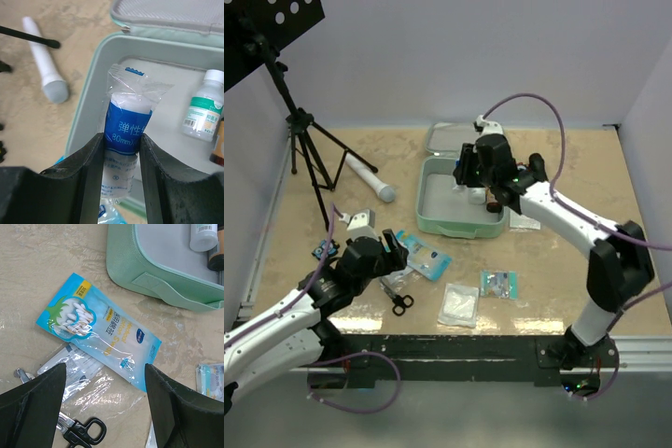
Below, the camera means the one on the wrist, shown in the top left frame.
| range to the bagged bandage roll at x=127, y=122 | 12 centimetres |
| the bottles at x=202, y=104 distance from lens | 24 centimetres |
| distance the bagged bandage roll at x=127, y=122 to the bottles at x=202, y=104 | 17 centimetres |
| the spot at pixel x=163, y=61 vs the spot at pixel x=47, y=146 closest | the spot at pixel x=163, y=61 |
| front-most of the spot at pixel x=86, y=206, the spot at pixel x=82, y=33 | the spot at pixel x=86, y=206 |
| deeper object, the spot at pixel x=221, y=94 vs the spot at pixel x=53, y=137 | the spot at pixel x=53, y=137 |
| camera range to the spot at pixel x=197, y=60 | 26 centimetres |
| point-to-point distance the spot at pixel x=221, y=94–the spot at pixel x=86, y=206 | 24 centimetres |
